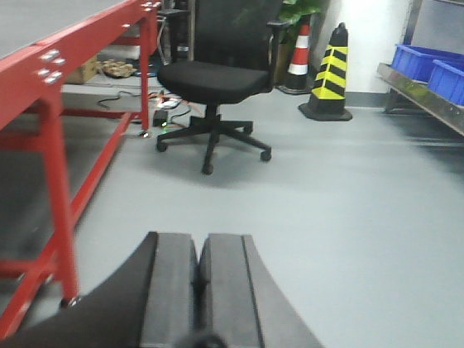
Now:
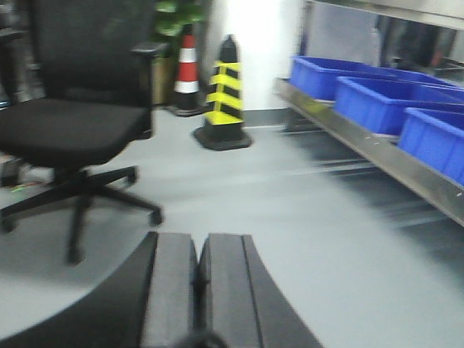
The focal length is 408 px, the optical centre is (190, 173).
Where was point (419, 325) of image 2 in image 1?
[448, 317]
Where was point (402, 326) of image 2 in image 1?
[431, 317]
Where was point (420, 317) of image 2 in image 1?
[450, 310]
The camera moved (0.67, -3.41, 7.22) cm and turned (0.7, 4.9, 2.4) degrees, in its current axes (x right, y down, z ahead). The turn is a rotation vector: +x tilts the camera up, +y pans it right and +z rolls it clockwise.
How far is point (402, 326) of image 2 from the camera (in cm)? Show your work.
Match in image 1: (431, 317)
Lens distortion: small
Without the rotation = (431, 317) rotated by (-0.7, -4.9, -2.4) degrees = (393, 307)
Parallax in y = 307 − 326 = -19 px
Pixels from centre = 307 − 173 = 134 px
Depth = (focal length × move down − pixels from centre × move ahead) / parallax = (408 × (-3.41) − 134 × 7.22) / (-19) = (-1391.28 − 967.48) / (-19) = -2358.76 / (-19) = 124.1 cm
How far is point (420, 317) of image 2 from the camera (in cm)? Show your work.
Match in image 1: (450, 310)
Lens distortion: small
Without the rotation = (450, 310) rotated by (-0.7, -4.9, -2.4) degrees = (409, 299)
Parallax in y = 299 − 317 = -18 px
Pixels from centre = 299 − 173 = 126 px
Depth = (focal length × move down − pixels from centre × move ahead) / parallax = (408 × (-3.41) − 126 × 7.22) / (-18) = (-1391.28 − 909.72) / (-18) = -2301 / (-18) = 127.8 cm
